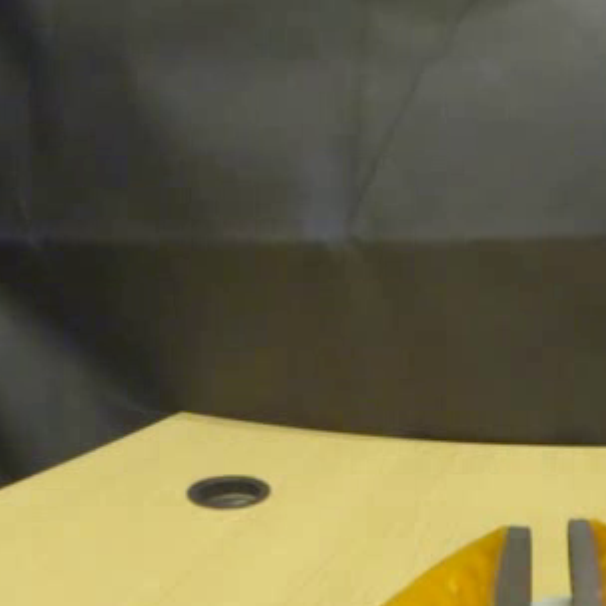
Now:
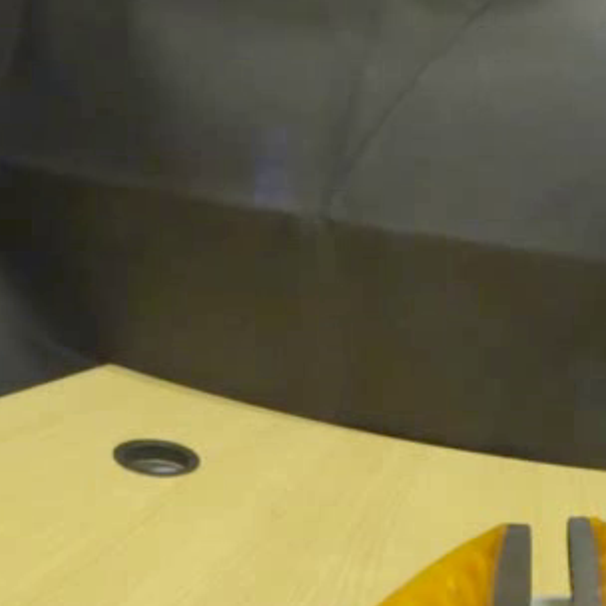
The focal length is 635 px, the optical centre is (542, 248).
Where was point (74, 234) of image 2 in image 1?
[121, 291]
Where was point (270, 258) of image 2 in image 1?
[309, 284]
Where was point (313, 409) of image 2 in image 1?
[381, 425]
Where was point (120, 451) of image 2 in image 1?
[193, 491]
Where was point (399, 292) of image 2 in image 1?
[440, 298]
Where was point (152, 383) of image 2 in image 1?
[222, 424]
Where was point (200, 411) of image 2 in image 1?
[268, 443]
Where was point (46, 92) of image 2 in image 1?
[67, 163]
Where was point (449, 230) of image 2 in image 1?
[475, 230]
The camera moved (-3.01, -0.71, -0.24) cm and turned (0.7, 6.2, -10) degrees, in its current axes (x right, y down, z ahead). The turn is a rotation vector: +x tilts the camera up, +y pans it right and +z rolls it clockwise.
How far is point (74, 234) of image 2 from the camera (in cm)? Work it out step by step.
Same point in image 1: (121, 291)
Lens distortion: too large to triangulate
Estimated depth ≈ 45.8 cm
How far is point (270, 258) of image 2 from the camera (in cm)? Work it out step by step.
Same point in image 1: (309, 284)
Lens distortion: too large to triangulate
Estimated depth ≈ 48.1 cm
